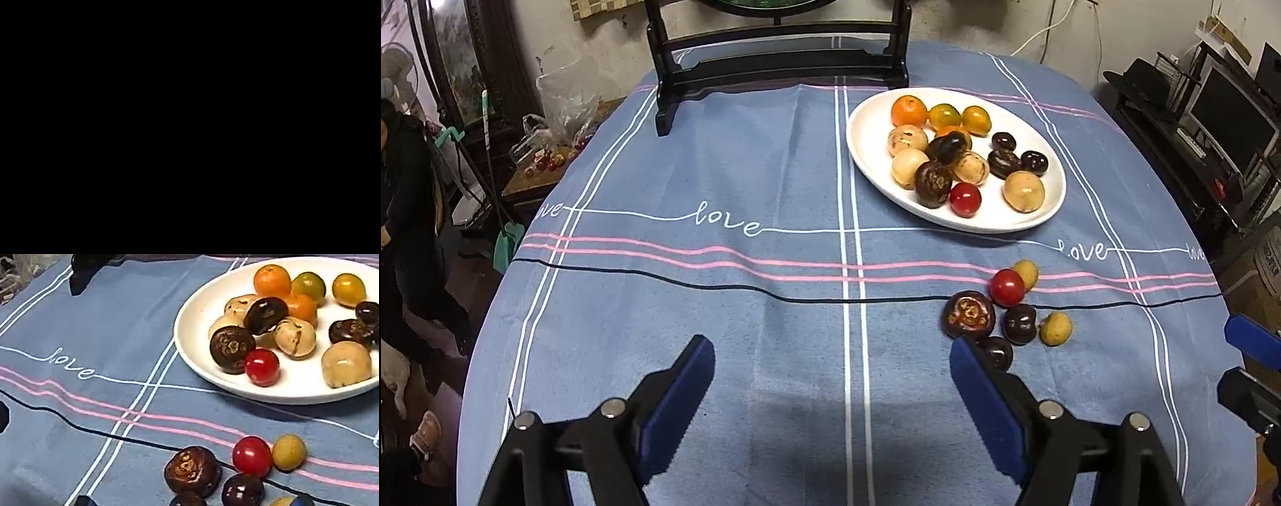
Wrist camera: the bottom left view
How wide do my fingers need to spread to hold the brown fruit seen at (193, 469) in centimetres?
about 4.1 centimetres

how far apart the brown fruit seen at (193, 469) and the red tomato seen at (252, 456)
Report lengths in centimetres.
about 4.5 centimetres

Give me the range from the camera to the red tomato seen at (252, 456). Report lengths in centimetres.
about 30.1 centimetres

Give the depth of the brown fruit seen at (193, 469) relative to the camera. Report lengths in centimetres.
about 30.0 centimetres

